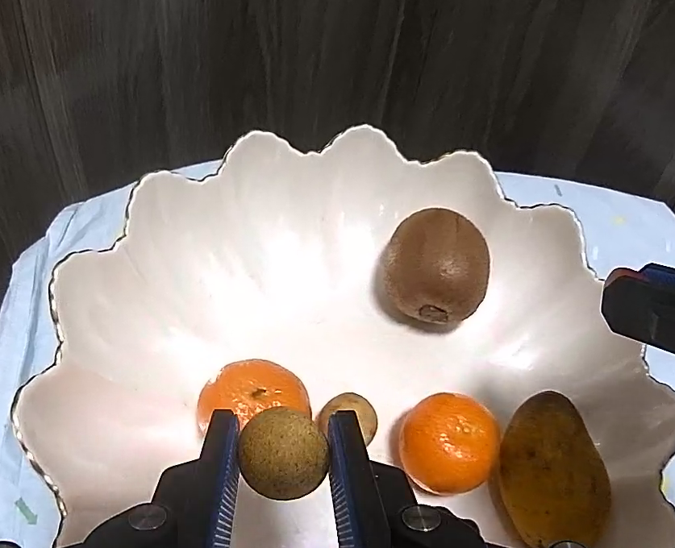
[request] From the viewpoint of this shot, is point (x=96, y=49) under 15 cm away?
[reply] no
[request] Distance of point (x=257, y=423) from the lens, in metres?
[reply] roughly 0.110 m
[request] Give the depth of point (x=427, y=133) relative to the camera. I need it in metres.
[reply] roughly 0.633 m
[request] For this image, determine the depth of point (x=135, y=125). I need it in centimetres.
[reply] roughly 37.6 cm
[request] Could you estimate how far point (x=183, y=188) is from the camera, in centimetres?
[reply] roughly 22.8 cm
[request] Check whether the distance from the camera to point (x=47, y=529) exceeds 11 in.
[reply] no
